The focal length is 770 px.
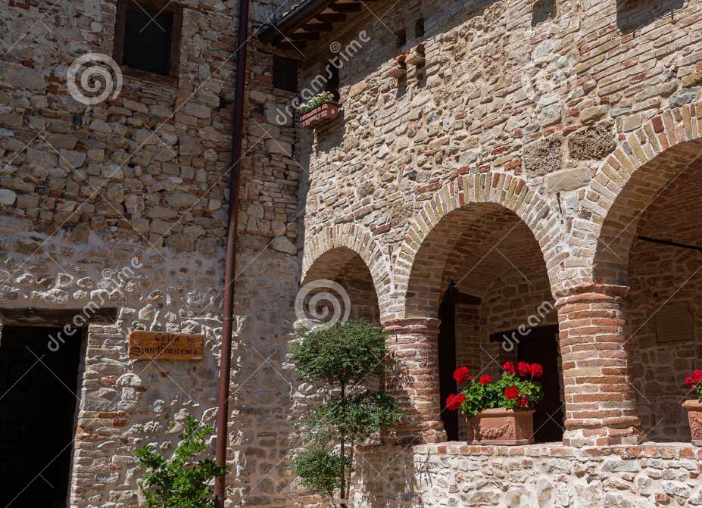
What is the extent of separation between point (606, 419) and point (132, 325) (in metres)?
5.55

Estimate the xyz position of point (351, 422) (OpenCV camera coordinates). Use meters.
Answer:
(0.02, 1.77, 8.30)

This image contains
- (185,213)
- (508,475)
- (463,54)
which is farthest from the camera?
(185,213)

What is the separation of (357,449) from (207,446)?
1.74 metres

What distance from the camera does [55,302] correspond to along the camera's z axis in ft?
29.5

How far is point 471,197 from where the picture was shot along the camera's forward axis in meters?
7.90

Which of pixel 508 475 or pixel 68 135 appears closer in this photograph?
pixel 508 475

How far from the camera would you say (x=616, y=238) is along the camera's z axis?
6.60m

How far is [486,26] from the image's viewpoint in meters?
8.11

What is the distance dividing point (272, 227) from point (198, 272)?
3.89 feet

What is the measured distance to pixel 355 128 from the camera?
32.5 feet

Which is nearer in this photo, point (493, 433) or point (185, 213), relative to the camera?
point (493, 433)

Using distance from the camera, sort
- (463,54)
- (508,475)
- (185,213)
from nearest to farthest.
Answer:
(508,475), (463,54), (185,213)

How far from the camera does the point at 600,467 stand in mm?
6229

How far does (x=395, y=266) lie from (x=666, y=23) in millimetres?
3968

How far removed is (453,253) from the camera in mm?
8727

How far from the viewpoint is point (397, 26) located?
9442mm

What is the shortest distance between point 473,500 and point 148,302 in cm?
447

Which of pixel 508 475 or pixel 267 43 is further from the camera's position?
pixel 267 43

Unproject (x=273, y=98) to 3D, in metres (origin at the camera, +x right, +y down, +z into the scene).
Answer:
(-1.07, -2.18, 10.88)

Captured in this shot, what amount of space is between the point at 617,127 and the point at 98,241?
19.7 feet

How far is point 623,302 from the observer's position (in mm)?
6705

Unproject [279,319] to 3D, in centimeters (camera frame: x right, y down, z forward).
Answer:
(-91, 85, 1028)
